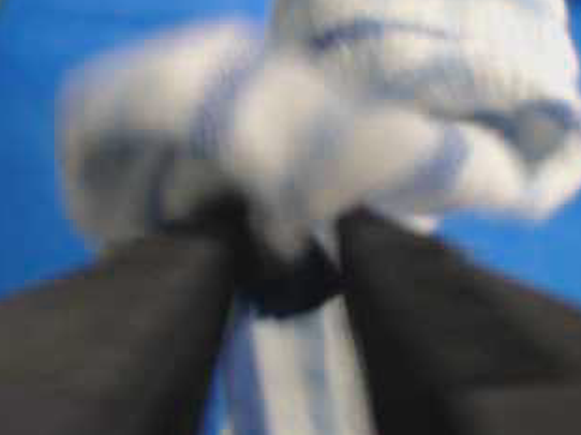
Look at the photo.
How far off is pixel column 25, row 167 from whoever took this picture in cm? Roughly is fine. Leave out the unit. 64
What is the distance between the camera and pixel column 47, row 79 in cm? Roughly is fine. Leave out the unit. 68
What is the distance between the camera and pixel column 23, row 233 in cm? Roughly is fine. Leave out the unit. 62
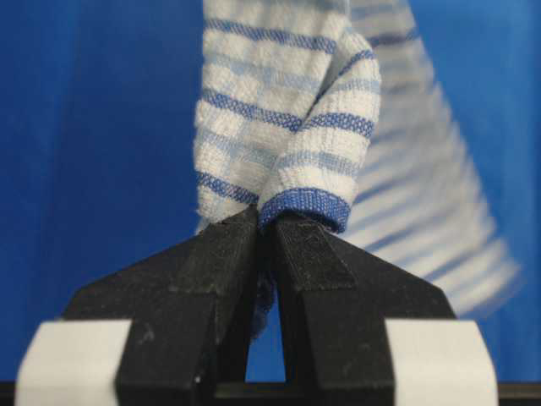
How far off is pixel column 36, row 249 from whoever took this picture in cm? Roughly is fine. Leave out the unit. 31
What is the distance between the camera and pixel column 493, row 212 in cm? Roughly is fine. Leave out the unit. 30
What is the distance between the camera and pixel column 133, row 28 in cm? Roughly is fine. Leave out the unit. 34
